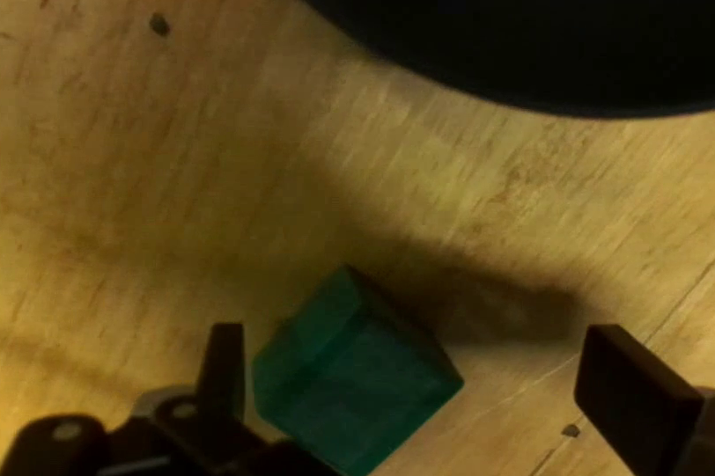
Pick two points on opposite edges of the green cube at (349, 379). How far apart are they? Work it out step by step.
Real size ~ 4.4 cm
Opposite edges: (287, 319), (409, 437)
Size in pixels = sqrt((409 - 287)**2 + (437 - 319)**2) = 170 px
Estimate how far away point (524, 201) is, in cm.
16.5
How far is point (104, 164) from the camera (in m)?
0.156
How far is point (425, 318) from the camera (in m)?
0.176
